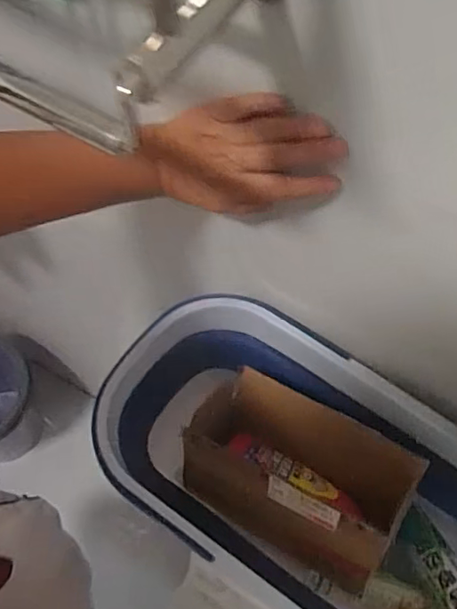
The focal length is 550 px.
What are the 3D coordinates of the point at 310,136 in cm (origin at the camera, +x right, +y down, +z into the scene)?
(5.9, -11.9, 40.1)

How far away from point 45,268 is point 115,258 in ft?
0.462

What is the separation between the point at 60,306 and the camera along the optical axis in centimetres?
118.0

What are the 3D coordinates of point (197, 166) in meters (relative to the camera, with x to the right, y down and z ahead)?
(-0.023, -0.106, 0.439)

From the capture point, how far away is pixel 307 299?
609 mm

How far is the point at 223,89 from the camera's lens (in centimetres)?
42.4

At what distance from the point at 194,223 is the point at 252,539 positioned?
2.100ft

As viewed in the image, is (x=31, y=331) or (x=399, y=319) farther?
(x=31, y=331)

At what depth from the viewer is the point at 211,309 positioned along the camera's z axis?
61.0cm

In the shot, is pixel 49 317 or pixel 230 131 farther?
pixel 49 317

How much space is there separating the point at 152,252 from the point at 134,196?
2.180ft

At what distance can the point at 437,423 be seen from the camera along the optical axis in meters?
0.561

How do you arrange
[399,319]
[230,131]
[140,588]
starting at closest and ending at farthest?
[230,131]
[399,319]
[140,588]

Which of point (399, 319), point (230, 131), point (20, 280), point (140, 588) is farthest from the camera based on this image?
point (20, 280)

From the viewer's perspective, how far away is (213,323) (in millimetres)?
623

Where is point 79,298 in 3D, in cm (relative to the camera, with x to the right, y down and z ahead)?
(-30.9, -1.1, 117.2)

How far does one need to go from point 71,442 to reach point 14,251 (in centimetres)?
44.2

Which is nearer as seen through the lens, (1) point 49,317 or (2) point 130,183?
(2) point 130,183

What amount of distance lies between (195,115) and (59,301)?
82.2cm

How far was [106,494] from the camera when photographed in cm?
116.4

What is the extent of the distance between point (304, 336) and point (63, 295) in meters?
0.715

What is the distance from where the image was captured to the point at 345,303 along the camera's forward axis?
1.922 feet

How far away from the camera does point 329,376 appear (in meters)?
0.617
